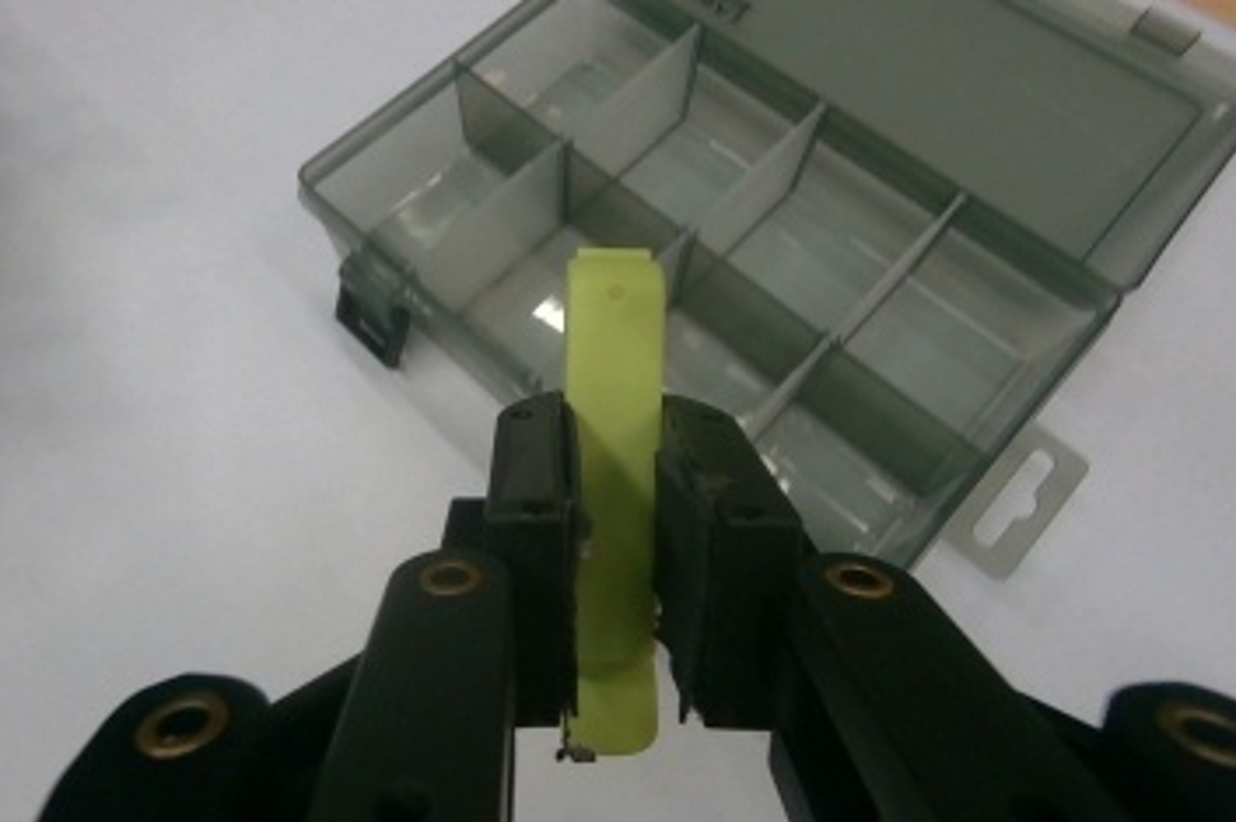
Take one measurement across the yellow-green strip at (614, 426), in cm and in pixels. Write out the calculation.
Actual size ≈ 6.3 cm
Opposite edges: (614, 250), (614, 753)
Size in pixels = 753 - 250 = 503 px
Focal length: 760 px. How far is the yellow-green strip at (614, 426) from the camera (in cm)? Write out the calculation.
Depth = focal length · actual size / size in pixels = 760 · 6.3 / 503 = 9.5 cm
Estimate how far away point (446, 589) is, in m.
0.071
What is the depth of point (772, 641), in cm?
7.6
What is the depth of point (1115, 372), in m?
0.232
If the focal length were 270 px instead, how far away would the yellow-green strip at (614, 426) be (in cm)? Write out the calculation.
Depth = focal length · actual size / size in pixels = 270 · 6.3 / 503 = 3.4 cm
